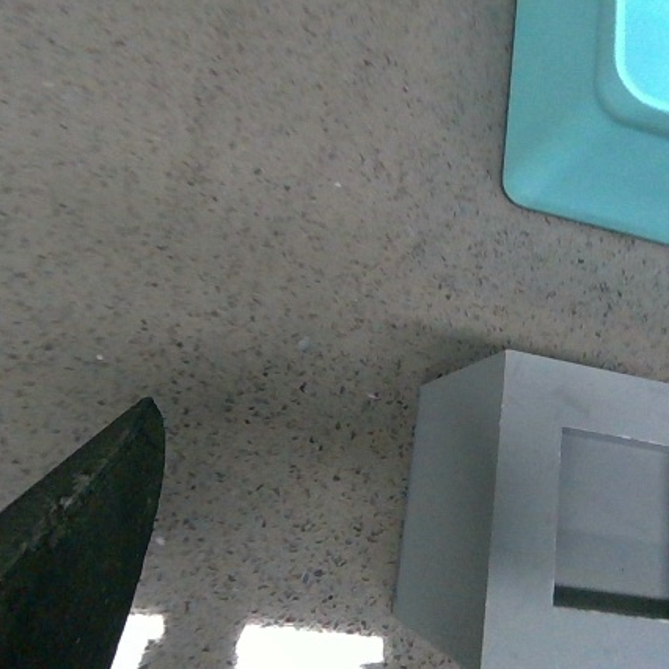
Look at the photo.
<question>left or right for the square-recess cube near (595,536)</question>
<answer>right</answer>
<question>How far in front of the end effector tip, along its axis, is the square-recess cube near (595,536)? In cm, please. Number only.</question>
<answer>5.4</answer>
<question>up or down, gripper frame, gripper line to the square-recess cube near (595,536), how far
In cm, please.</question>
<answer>down by 9.5</answer>
